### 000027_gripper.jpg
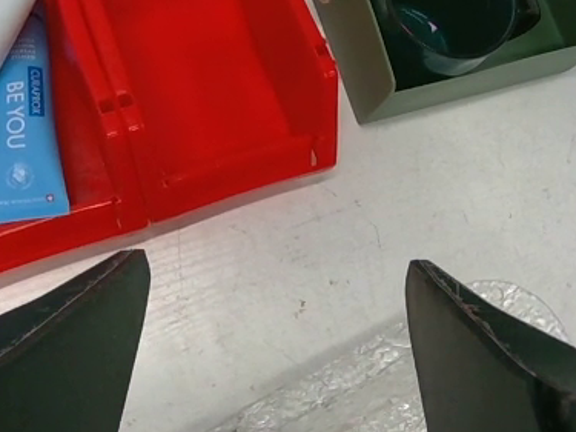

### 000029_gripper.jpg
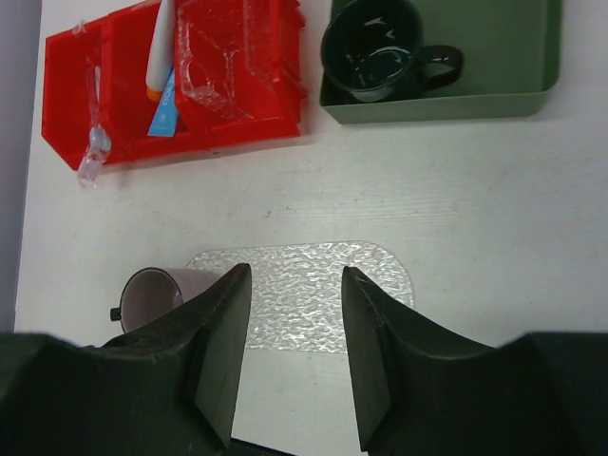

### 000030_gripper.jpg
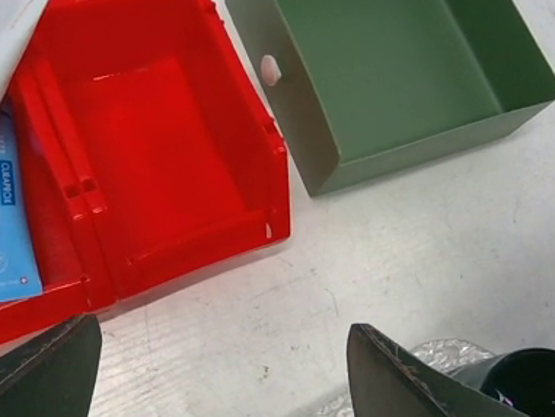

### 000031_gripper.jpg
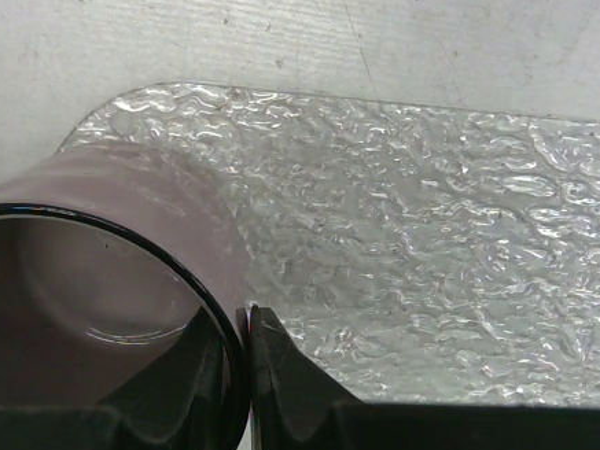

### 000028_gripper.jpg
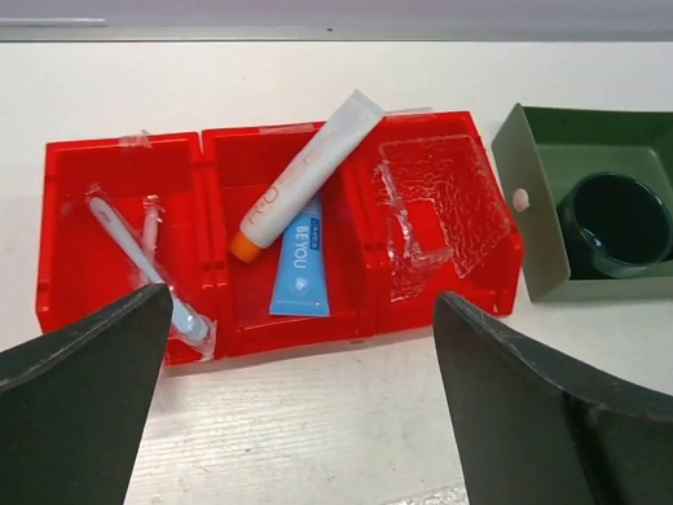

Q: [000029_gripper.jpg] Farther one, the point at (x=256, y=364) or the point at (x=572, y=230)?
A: the point at (x=256, y=364)
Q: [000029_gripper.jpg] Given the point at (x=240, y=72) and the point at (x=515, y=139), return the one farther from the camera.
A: the point at (x=240, y=72)
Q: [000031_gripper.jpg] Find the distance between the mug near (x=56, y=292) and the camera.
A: 17.1 centimetres
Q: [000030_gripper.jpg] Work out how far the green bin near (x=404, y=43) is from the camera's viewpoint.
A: 50.0 centimetres
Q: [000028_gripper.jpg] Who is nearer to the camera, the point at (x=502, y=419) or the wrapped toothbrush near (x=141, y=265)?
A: the point at (x=502, y=419)
